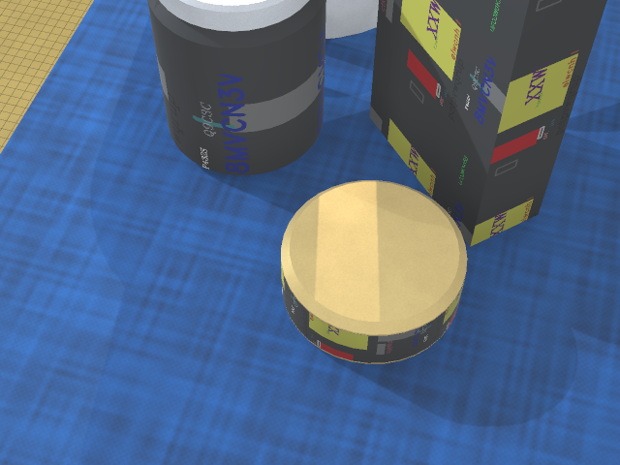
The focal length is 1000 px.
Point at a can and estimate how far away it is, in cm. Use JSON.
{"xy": [372, 271], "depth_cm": 44.7}
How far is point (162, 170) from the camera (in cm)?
52.5
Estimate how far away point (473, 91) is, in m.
0.431
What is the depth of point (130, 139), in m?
0.537
